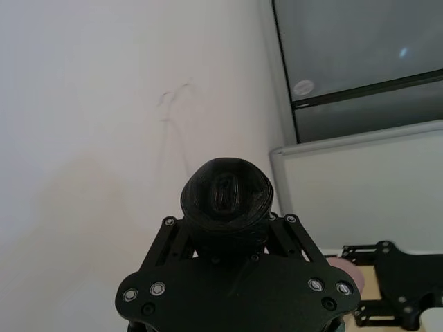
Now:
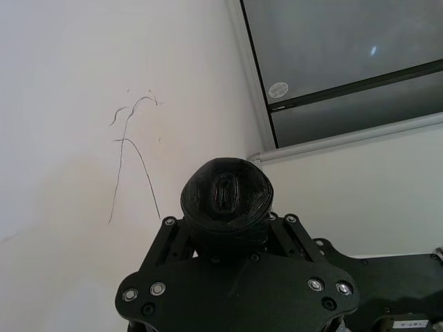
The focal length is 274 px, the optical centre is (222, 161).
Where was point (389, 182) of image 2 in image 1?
[409, 183]
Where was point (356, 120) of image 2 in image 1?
[381, 120]
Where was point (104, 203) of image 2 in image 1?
[150, 172]
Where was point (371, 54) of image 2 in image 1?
[399, 55]
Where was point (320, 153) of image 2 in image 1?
[341, 150]
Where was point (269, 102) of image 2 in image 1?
[293, 99]
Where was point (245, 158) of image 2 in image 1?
[267, 151]
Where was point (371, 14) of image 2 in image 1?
[402, 14]
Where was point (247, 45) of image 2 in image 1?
[275, 43]
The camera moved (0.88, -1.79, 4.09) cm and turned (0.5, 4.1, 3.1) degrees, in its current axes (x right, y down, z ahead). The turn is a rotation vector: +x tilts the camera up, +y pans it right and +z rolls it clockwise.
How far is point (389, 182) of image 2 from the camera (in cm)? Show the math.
Same point in image 1: (409, 183)
Lens distortion: small
Corrected for the turn = (409, 183) rotated by (-0.5, -4.1, -3.1) degrees = (383, 175)
Shift in y = 175 - 182 = -7 px, too small to triangulate
Depth ≈ 73.6 cm
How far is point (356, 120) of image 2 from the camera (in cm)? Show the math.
Same point in image 1: (381, 120)
Lens distortion: small
Corrected for the turn = (381, 120) rotated by (-0.5, -4.1, -3.1) degrees = (353, 116)
Shift in y = 116 - 120 = -4 px, too small to triangulate
Depth ≈ 100.4 cm
